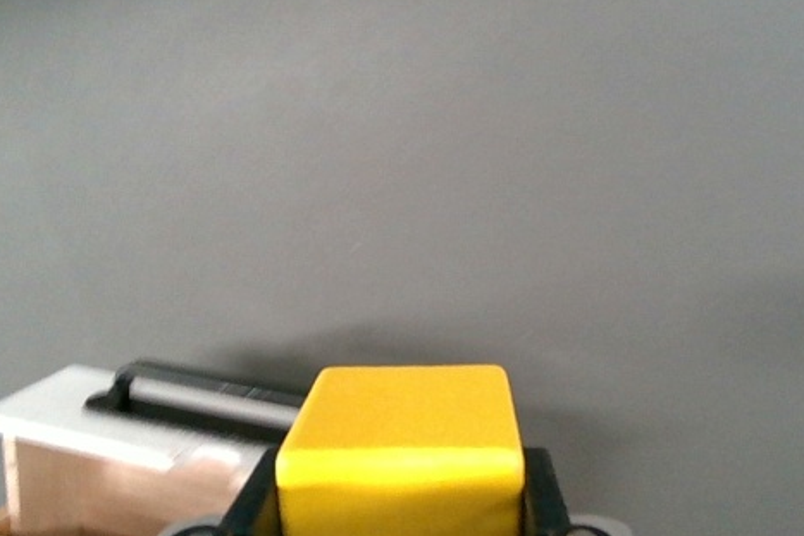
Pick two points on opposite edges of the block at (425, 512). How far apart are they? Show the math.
Real span ≈ 4.8 cm
Edge pixels: (281, 515), (522, 511)
Apparent span = √((522 - 281)² + (515 - 511)²) = 241 px
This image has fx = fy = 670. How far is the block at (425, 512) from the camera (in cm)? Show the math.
Distance = focal length × real span / apparent span = 670 × 4.8 / 241 = 13.3 cm
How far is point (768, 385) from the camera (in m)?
0.48
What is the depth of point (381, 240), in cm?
51.4
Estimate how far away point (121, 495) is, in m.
0.45
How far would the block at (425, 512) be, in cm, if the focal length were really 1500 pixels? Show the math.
Distance = focal length × real span / apparent span = 1500 × 4.8 / 241 = 29.9 cm
